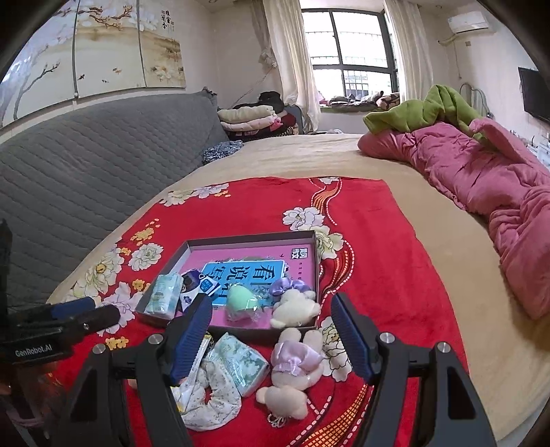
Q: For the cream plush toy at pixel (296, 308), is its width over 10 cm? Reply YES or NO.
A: NO
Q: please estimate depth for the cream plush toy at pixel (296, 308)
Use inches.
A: I'd estimate 9.7 in.
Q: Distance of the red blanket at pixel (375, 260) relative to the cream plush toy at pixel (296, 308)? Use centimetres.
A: It comes to 19.4 cm.
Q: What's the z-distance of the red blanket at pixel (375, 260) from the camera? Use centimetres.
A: It's roughly 35.1 cm from the lens.
